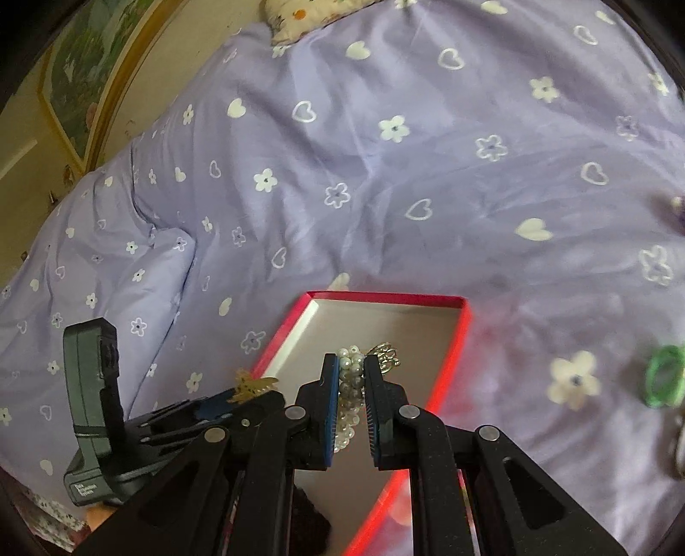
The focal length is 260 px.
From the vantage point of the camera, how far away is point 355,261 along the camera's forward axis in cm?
34.3

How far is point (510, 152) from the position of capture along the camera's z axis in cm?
26.4

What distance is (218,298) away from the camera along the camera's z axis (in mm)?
483

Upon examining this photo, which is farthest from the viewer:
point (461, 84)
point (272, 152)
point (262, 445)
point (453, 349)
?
point (272, 152)

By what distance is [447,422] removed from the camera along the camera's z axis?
0.17m

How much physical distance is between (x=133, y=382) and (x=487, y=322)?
688 millimetres

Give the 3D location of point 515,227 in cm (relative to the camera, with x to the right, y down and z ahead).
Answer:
(17.0, -6.7, 22.3)

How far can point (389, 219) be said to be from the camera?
1.100 ft

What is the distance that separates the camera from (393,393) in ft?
0.30

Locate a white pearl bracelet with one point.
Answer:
(350,377)

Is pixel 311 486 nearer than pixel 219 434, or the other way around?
pixel 219 434

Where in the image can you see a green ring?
(663, 380)

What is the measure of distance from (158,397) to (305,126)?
560 mm

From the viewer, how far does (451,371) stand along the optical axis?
178 millimetres

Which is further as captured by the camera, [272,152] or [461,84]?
[272,152]

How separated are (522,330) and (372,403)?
0.15 m

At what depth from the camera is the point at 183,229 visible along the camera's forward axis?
61.8 cm

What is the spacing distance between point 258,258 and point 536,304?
43.8 cm

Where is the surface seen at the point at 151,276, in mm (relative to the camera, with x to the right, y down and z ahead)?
(-492, -42, 526)

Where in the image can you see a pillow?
(317, 13)
